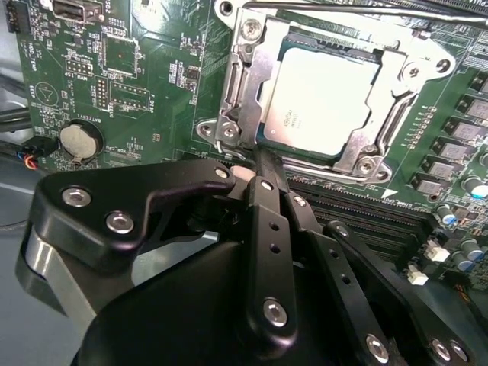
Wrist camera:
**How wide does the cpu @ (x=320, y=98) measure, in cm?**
4.4 cm

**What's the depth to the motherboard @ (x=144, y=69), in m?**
0.145 m

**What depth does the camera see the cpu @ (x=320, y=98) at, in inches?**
5.3 in

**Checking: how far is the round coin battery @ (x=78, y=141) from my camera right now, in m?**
0.162 m

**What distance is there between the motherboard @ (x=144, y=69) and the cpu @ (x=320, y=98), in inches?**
3.3 in

